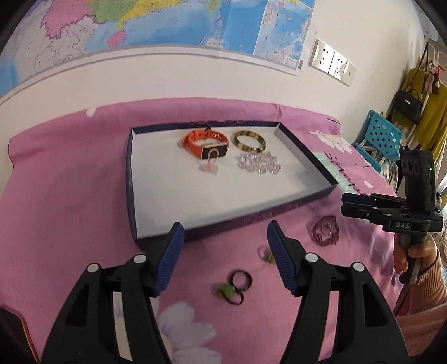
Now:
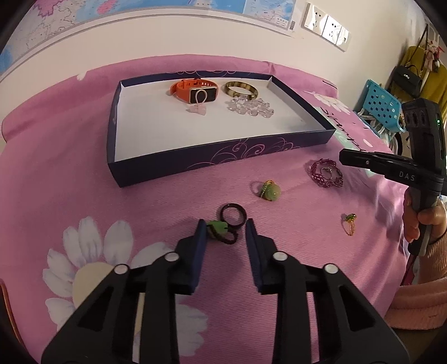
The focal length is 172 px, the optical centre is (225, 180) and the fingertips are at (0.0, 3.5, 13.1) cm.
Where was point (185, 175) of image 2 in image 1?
[203, 241]
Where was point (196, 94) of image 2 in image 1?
[209, 154]
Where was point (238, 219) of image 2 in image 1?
[244, 283]
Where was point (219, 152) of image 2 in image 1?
[233, 224]
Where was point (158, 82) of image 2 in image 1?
[170, 131]
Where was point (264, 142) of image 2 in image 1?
[272, 210]
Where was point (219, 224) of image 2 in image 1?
[228, 288]
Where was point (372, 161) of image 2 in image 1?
[372, 213]
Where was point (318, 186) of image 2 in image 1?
[317, 246]
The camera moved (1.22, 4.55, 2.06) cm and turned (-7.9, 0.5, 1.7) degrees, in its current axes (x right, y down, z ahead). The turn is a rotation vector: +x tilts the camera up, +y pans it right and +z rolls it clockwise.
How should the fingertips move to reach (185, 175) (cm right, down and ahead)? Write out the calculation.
Same point in image 1: (203, 241)
Lens distortion: too large to triangulate
Depth ≈ 15.4 cm
Right of the camera = (x - centre x) × depth / focal length = (185 - 225) × 15.4 / 172 = -3.6 cm
Down from the camera = (y - centre y) × depth / focal length = (175 - 180) × 15.4 / 172 = -0.4 cm
From the fingertips = (right, down, depth) - fingertips = (-3.6, -0.4, 15.4) - (0.0, 3.5, 13.1) = (-3.6, -3.9, 2.3) cm
Between the fingers? no
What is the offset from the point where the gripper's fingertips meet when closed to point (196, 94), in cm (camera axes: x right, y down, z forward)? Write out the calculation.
Same point in image 1: (209, 154)
Lens distortion: too large to triangulate
Depth ≈ 19.8 cm
Right of the camera ≈ -3.6 cm
Down from the camera ≈ -10.9 cm
From the fingertips = (right, down, depth) - fingertips = (-3.6, -10.9, 19.8) - (0.0, 3.5, 13.1) = (-3.6, -14.4, 6.7) cm
Between the fingers? no
